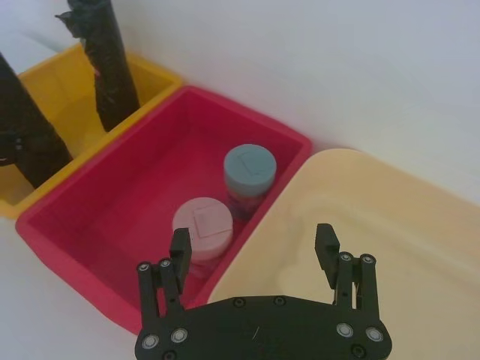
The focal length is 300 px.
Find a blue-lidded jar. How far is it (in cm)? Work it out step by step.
Position in the image: (249, 164)
Endpoints: (225, 181), (273, 181)
Size in the image = 273 - 225 = 48 px
Real size: about 4.5 cm
Distance from the camera = focal length * real size / size in the image = 300 * 4.5 / 48 = 28.1 cm
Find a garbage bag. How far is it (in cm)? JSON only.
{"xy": [91, 22], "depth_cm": 28.8}
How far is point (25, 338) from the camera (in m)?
0.265
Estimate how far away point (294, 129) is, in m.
0.340
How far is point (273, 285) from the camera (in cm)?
29.8
